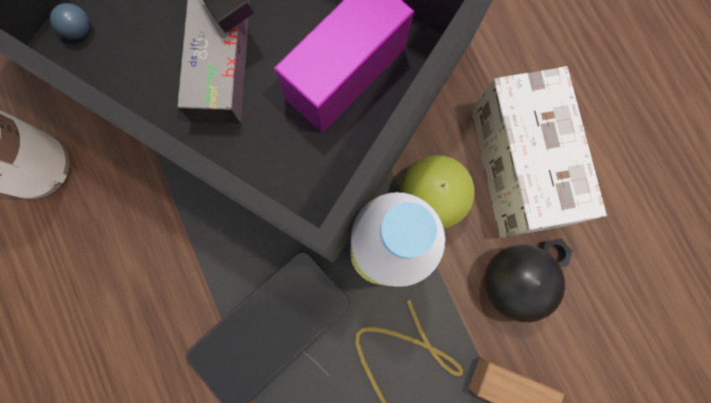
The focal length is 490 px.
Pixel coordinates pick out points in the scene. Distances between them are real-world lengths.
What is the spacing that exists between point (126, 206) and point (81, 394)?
170 mm

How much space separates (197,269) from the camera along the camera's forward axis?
453mm

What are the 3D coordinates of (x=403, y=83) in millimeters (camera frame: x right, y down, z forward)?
(47, -116, 480)

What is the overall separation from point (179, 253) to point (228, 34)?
0.206 metres

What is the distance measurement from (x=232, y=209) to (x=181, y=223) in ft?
0.163

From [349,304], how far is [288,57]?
0.727 ft

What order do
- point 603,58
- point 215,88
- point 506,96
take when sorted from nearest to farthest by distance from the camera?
point 506,96 < point 215,88 < point 603,58

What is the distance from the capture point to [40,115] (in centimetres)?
47.4

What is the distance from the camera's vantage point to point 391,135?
298 mm

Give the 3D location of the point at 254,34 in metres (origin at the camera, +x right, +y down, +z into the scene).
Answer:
(-0.101, -0.167, 0.486)

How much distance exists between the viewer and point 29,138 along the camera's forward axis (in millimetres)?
405

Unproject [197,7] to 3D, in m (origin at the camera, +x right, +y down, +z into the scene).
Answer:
(-0.145, -0.178, 0.446)

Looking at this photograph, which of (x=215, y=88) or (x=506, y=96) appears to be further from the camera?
(x=215, y=88)

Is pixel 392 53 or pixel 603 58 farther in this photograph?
pixel 603 58

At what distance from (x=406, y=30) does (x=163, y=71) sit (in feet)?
0.785

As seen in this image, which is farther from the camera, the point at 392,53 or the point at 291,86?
the point at 392,53

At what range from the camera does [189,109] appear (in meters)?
0.435

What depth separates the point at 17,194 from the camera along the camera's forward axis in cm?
43.1

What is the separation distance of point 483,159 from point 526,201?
91mm

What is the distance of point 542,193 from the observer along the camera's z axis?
0.389 m

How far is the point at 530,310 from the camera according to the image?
15.50 inches

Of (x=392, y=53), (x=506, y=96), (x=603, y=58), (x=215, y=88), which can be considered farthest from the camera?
(x=603, y=58)

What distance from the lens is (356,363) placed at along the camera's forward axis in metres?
0.440
